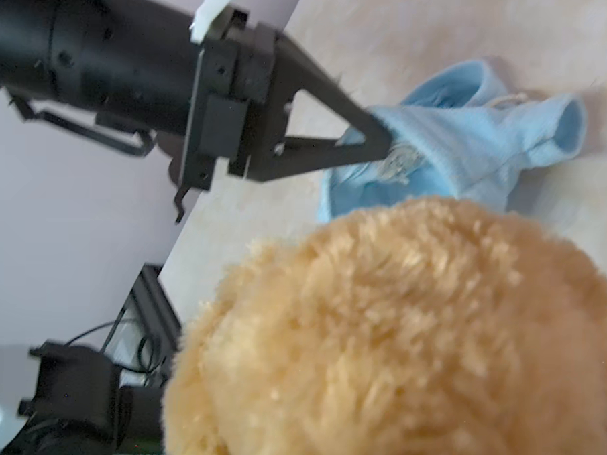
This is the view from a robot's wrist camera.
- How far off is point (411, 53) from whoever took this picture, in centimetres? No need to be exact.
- It's 43 centimetres away.
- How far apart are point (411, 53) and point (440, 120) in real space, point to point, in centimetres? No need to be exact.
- Roughly 20 centimetres in a straight line.
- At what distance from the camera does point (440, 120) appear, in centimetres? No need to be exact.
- It's roughly 26 centimetres from the lens.
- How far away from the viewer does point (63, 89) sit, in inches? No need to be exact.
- About 9 inches from the camera.
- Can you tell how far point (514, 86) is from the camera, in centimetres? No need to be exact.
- Approximately 32 centimetres.
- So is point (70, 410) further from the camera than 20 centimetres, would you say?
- yes
